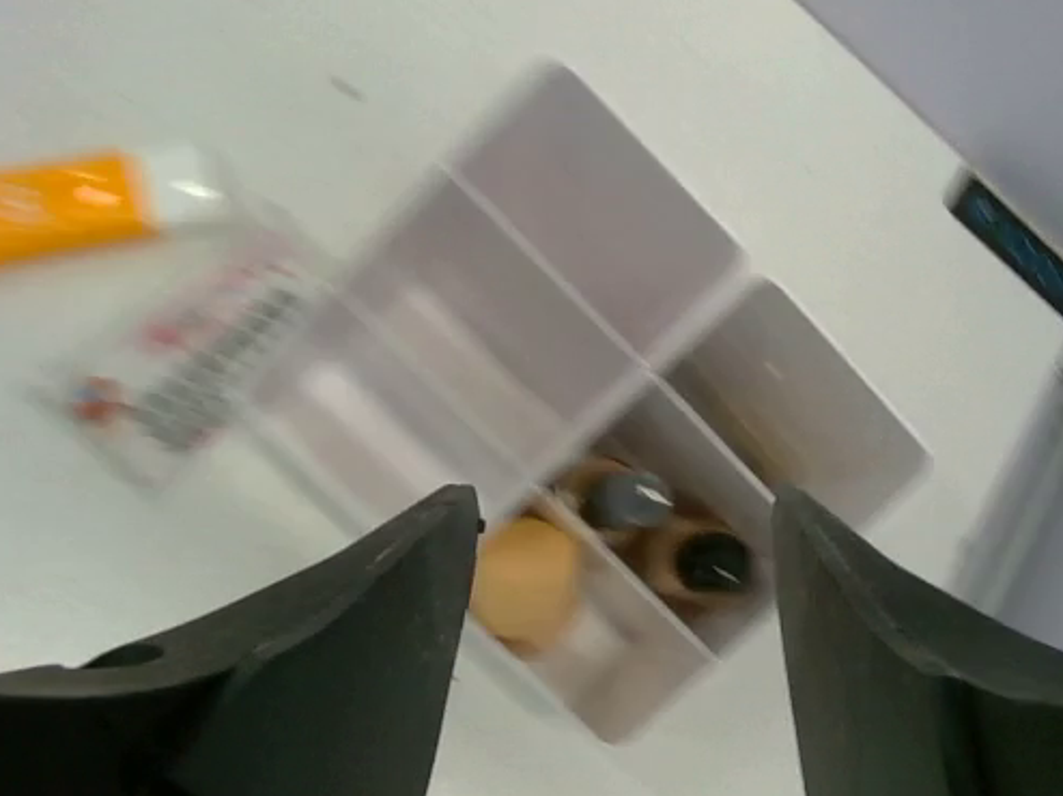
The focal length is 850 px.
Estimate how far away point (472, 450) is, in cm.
37.1
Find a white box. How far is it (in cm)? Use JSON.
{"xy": [594, 166], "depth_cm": 28.4}
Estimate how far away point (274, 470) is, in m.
0.350
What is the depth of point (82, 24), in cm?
35.5
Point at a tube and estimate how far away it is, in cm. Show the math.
Position in the image: (67, 211)
Opposite edges: (88, 155), (107, 245)
Apparent size = √((107 - 88)² + (245 - 155)²) = 92 px
Real size ≈ 3.6 cm
Distance from the camera = focal length · real size / apparent size = 850 · 3.6 / 92 = 33.3 cm
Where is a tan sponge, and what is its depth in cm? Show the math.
Position in the image: (526, 575)
Opposite edges: (517, 651), (538, 517)
Apparent size = √((538 - 517)² + (651 - 517)²) = 136 px
Real size ≈ 5.0 cm
Distance from the camera = focal length · real size / apparent size = 850 · 5.0 / 136 = 31.2 cm
